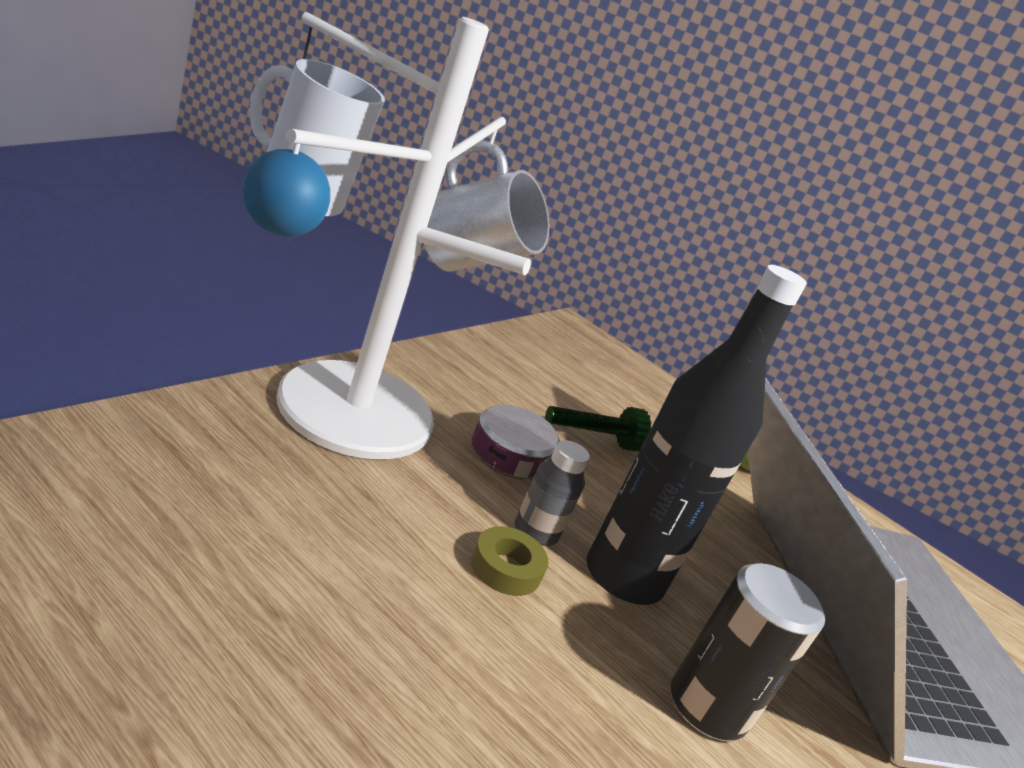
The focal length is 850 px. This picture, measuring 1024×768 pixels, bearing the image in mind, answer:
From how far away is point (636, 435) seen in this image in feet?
3.032

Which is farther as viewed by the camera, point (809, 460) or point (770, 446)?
point (770, 446)

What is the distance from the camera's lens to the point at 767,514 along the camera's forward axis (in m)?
0.884

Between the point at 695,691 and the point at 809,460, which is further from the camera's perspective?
the point at 809,460

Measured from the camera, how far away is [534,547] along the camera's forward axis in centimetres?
71.6

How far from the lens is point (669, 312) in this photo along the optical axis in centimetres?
345.6

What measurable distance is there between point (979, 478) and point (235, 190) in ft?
10.644

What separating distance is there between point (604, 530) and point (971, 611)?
0.440 m

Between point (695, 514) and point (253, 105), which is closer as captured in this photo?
point (695, 514)

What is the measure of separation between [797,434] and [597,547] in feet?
0.635

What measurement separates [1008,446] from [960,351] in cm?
40.1

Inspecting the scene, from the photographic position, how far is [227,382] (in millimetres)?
802

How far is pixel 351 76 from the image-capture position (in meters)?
0.767

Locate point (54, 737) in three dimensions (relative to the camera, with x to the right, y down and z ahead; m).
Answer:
(-0.249, 0.192, 0.463)

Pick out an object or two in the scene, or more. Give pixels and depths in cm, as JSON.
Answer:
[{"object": "laptop", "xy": [870, 614], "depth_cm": 62.9}, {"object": "can", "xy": [746, 651], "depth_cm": 58.7}]

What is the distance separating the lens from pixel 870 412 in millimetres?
3277

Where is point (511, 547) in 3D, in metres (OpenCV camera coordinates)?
(0.000, 0.138, 0.720)

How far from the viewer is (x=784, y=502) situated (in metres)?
0.800
